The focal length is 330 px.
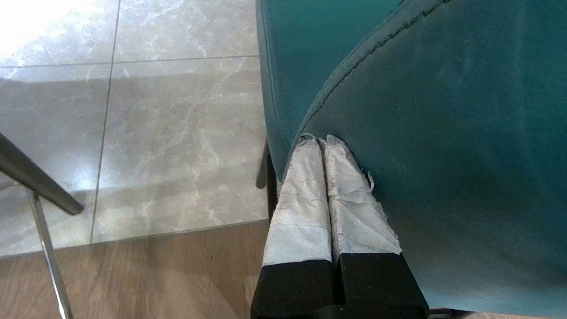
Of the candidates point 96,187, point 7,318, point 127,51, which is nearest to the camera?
point 7,318

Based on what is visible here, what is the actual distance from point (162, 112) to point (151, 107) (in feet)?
0.123

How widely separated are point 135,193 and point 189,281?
271 mm

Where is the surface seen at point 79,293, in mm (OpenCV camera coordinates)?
(-445, 292, 713)

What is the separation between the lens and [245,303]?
2.408 feet

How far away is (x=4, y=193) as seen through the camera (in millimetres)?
810

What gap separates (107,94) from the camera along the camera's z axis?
3.308ft

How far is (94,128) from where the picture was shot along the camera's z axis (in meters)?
0.938

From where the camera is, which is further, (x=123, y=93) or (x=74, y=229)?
(x=123, y=93)

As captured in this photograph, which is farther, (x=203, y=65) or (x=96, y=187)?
(x=203, y=65)

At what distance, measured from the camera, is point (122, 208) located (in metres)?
0.824

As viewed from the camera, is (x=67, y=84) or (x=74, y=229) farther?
(x=67, y=84)

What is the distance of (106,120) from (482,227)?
1.038m

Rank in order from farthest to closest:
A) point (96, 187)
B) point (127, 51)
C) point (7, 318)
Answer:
1. point (127, 51)
2. point (96, 187)
3. point (7, 318)

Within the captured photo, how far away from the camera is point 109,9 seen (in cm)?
121.5

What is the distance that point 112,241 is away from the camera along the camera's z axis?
77.8 cm

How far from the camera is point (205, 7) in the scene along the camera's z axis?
50.52 inches

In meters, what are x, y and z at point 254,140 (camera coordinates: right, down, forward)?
(-0.087, -0.055, 0.977)

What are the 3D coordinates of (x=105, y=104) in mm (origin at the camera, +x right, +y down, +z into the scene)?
(-531, -164, 987)

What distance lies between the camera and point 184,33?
3.904ft

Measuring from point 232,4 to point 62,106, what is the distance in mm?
729

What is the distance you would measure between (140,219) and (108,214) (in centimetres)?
7.9

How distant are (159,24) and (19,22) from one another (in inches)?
17.69
